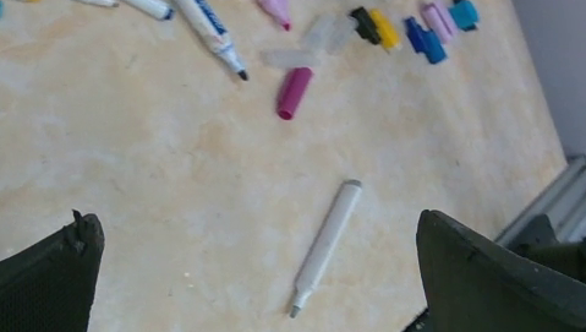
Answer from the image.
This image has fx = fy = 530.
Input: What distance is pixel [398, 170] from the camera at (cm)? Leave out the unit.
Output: 43.5
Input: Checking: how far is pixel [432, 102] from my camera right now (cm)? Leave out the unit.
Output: 50.0
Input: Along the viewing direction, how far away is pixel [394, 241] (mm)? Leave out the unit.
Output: 412
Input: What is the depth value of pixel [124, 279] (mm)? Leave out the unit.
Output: 251
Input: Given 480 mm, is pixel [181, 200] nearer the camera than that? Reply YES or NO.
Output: YES.
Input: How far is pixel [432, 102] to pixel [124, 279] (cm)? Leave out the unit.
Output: 34.5
